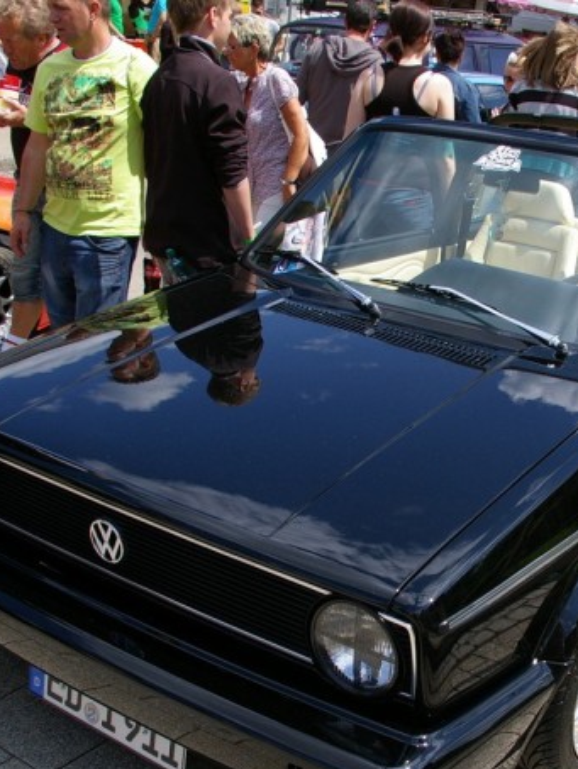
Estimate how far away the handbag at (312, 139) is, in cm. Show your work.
Endpoints: (300, 105), (303, 180)
Real size: about 32.2 cm
Size in the image = sqrt((303 - 300)^2 + (180 - 105)^2) = 75 px
Focal length: about 1020 px
Depth = focal length * real size / size in the image = 1020 * 32.2 / 75 = 437.9 cm
